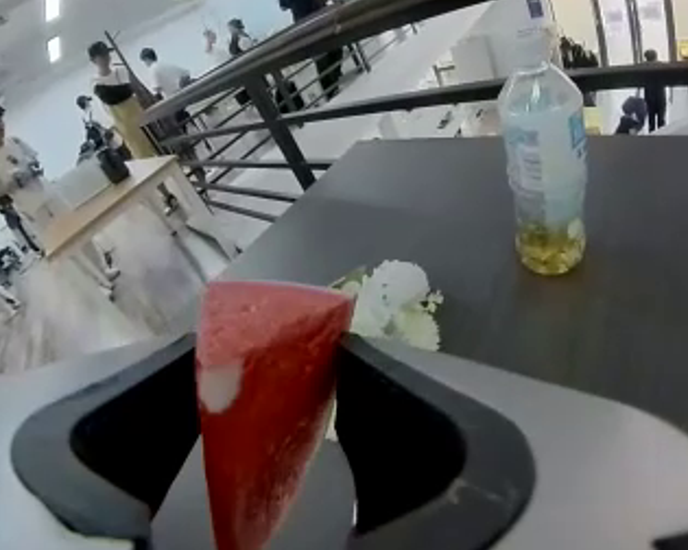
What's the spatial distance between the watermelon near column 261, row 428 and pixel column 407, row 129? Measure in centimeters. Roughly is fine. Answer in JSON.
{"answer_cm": 426}
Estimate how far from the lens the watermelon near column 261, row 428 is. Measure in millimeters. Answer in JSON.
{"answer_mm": 87}
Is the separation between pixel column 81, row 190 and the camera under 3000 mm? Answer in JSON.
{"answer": true}
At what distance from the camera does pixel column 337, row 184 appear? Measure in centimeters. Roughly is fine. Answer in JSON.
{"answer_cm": 58}
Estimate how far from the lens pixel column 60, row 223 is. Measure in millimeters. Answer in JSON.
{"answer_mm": 1469}
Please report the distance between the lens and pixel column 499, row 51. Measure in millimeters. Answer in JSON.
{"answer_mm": 5639}
